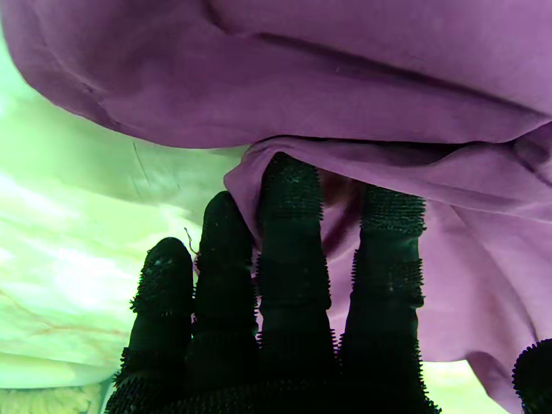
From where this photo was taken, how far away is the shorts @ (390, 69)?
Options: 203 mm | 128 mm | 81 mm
81 mm
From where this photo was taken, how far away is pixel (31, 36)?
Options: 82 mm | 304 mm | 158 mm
82 mm
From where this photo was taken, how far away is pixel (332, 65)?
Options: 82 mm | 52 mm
82 mm
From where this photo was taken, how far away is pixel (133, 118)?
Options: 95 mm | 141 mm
95 mm
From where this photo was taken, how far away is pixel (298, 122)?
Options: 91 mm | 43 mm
91 mm
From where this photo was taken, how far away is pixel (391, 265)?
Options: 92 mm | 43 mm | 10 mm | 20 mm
92 mm
